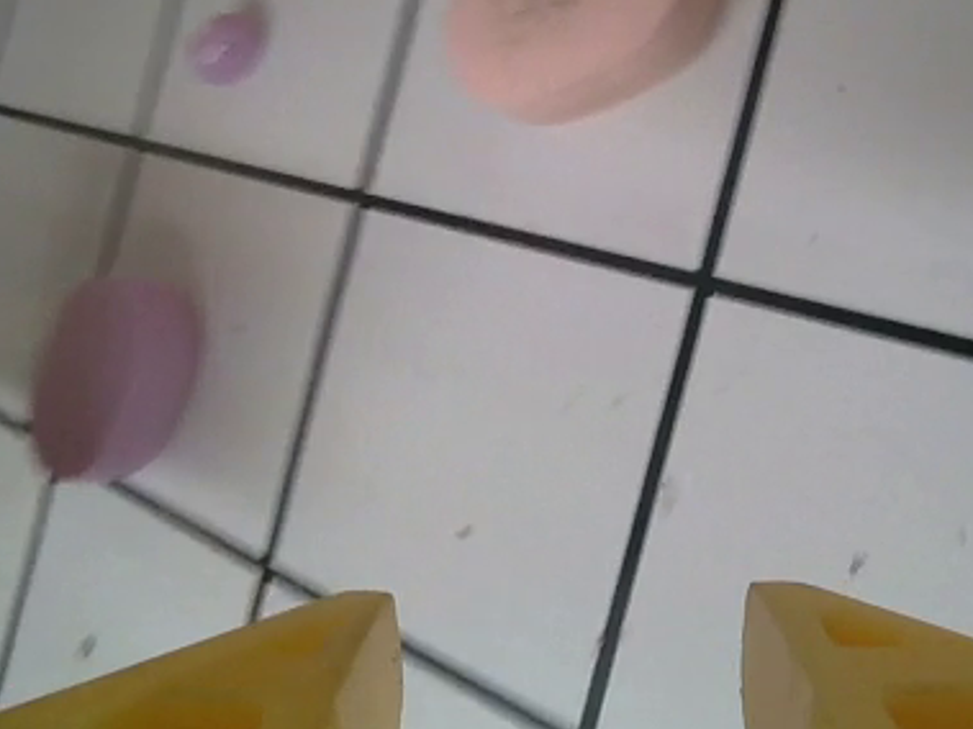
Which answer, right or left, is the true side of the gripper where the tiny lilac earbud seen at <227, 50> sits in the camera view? left
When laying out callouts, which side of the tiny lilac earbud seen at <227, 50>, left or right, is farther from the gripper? left
